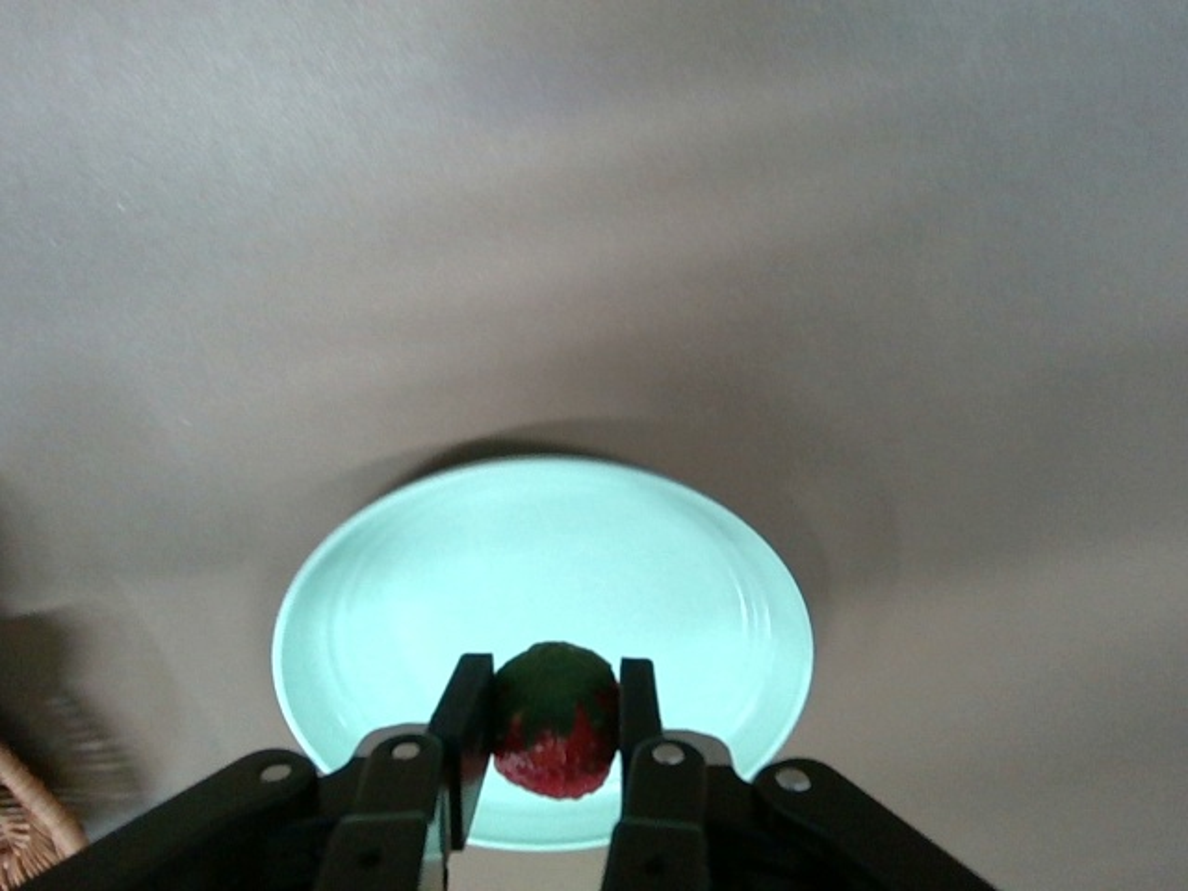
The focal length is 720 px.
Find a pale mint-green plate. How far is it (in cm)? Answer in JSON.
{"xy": [537, 557], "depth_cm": 26.3}
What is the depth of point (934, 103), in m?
0.199
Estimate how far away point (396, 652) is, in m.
0.280
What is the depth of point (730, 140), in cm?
20.2
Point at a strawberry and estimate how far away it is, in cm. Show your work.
Location: (552, 728)
Edge pixels: (555, 643), (555, 799)
Apparent span = 799 − 643 = 156 px
True span ≈ 3.2 cm
Distance = focal length × true span / apparent span = 720 × 3.2 / 156 = 14.8 cm
